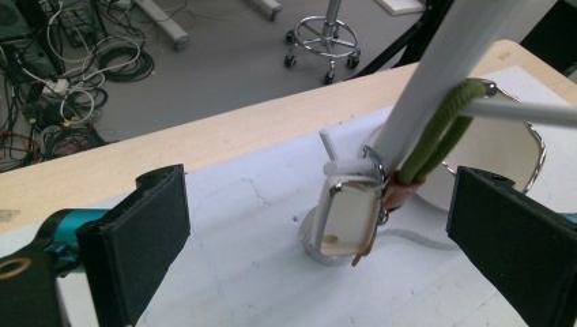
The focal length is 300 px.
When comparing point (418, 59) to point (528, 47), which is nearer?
point (418, 59)

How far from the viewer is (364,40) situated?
1.697 m

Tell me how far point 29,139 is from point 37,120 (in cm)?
7.7

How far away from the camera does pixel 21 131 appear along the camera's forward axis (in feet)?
3.371

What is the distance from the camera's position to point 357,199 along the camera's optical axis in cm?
17.9

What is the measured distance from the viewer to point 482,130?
311 millimetres

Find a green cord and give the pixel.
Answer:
(436, 136)

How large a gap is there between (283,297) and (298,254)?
0.041 metres

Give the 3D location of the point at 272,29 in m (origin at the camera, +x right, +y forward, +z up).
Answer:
(-0.087, 1.612, 0.734)

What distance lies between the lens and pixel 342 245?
0.207 metres

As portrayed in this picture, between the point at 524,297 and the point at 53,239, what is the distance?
111 millimetres

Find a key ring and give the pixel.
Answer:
(350,215)

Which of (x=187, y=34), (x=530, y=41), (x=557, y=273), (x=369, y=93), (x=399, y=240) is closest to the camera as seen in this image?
(x=557, y=273)

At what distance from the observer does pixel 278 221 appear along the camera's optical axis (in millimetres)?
293

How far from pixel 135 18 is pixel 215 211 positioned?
1.598m

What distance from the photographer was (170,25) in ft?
4.604

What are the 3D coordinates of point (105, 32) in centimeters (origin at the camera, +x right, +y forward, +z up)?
(-82.9, 132.6, 59.5)

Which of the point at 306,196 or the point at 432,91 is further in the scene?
the point at 306,196

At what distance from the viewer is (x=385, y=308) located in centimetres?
26.1
